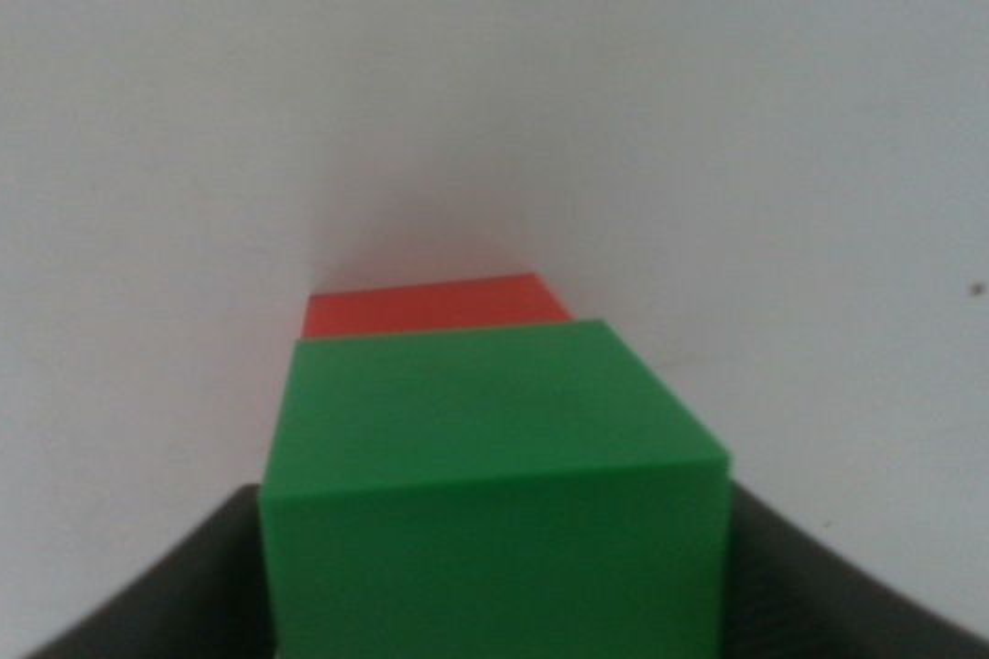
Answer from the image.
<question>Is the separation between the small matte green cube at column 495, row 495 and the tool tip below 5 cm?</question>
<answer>Yes</answer>
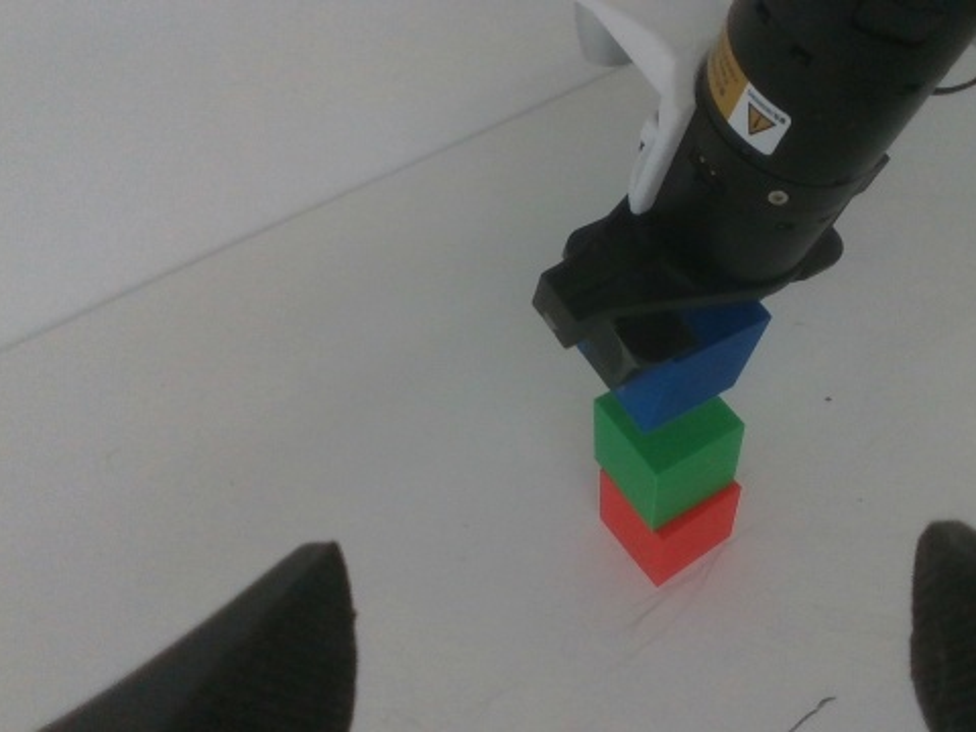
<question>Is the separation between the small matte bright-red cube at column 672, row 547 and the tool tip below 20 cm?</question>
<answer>No</answer>
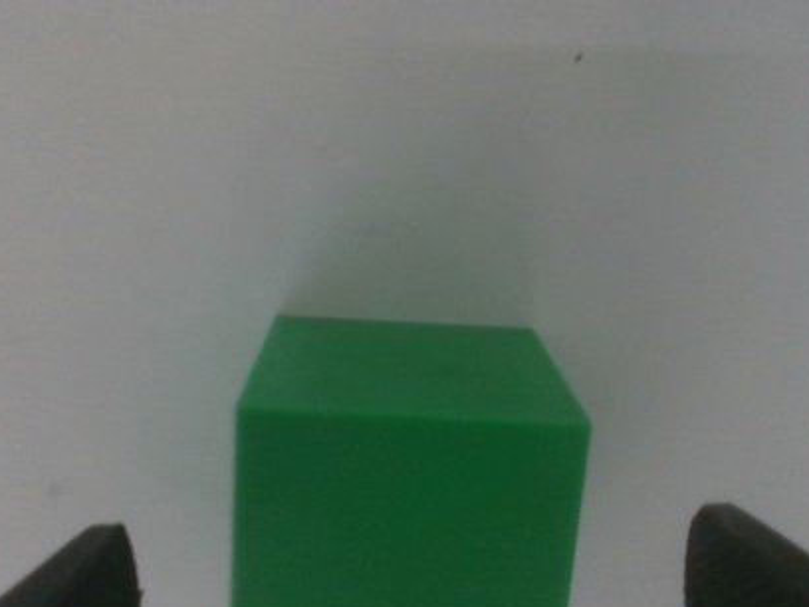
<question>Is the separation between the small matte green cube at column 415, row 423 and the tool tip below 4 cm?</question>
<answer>Yes</answer>
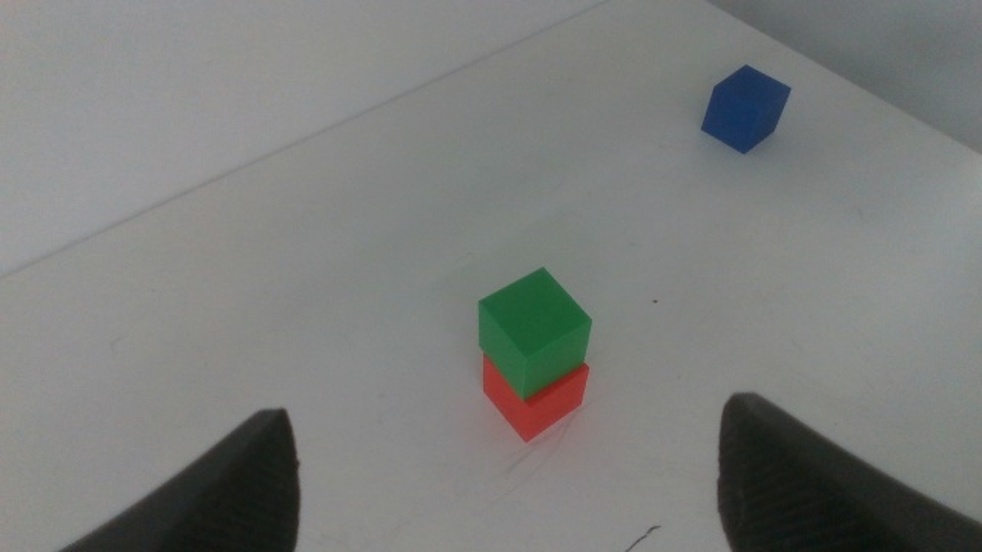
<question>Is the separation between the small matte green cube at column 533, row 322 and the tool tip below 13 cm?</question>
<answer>No</answer>
